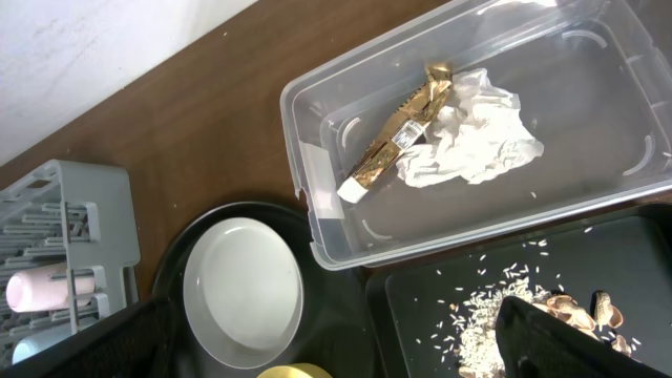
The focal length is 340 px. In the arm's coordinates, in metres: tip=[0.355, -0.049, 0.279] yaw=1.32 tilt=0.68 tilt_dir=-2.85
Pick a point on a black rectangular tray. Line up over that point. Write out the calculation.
Black rectangular tray: at (612, 258)
Going straight down, the gripper lands at: (441, 258)
Error right in the picture ≈ 0.146 m
Error up in the picture ≈ 0.003 m
Picture right, in the arm's axes = (cos(yaw), sin(yaw)) = (cos(1.32), sin(1.32)) = (0.248, 0.969)
Picture up, in the arm's axes = (-sin(yaw), cos(yaw)) = (-0.969, 0.248)
Move = error right · picture right + error up · picture up = 0.146 · (0.248, 0.969) + 0.003 · (-0.969, 0.248) = (0.033, 0.142) m
New position = tip + move = (0.355, -0.049) + (0.033, 0.142) = (0.388, 0.093) m
Distance to move = √(0.033² + 0.142²) = 0.146 m
Lined up before moving (within 0.02 m)? 0.146 ≥ 0.02, so no
